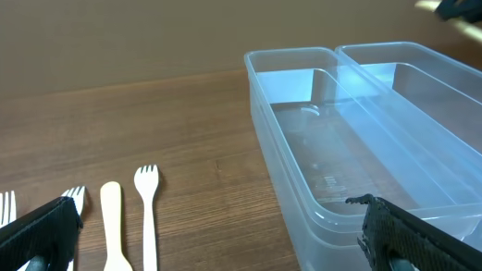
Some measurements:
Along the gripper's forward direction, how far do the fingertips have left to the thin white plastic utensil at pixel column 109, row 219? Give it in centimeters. 15.3 cm.
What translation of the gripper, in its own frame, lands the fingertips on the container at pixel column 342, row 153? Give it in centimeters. 15.5 cm to the right, 15.4 cm down and 24.9 cm forward.
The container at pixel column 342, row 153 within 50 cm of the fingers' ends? Yes.
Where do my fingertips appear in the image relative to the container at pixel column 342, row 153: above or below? Below.
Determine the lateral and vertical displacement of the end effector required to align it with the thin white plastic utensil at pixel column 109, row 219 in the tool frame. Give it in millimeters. 116 mm to the left and 169 mm down.
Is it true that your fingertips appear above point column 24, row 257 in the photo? Yes.
